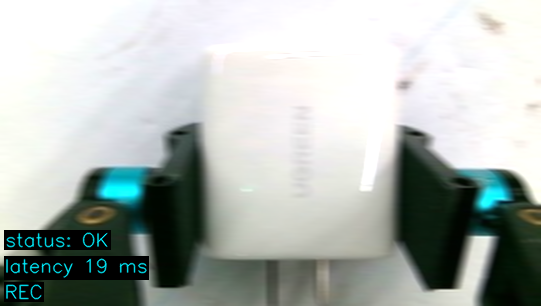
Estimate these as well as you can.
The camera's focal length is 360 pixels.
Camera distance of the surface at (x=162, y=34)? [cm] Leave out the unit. 10.6
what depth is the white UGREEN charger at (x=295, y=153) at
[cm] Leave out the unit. 7.2
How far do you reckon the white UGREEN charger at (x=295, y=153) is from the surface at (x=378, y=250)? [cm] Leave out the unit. 2.7
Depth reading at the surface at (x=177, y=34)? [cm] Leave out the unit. 10.6
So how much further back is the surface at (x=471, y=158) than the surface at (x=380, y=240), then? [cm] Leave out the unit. 3.4
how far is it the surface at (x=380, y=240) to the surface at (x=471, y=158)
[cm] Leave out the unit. 5.3
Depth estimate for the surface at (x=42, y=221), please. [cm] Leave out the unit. 10.6
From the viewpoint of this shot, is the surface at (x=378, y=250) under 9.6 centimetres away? yes
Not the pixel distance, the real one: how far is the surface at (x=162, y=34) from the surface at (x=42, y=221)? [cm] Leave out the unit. 6.7
